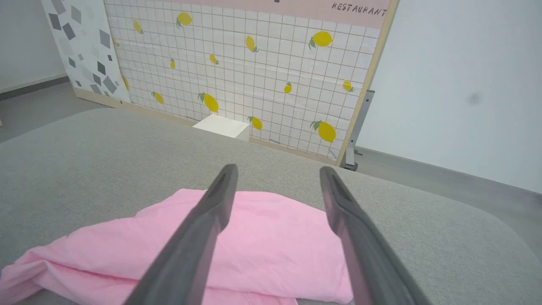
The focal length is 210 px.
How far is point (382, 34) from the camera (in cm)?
68.9
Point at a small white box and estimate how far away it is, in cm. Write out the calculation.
Position in the image: (225, 126)
Edges: (201, 120), (249, 132)
Size in the image = sqrt((249 - 201)**2 + (132 - 120)**2) = 49 px
Real size ~ 24.7 cm
Distance from the camera = focal length * real size / size in the image = 210 * 24.7 / 49 = 105.9 cm
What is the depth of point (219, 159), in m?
0.42
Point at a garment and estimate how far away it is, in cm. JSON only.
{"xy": [279, 264], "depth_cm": 23.8}
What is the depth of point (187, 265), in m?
0.06
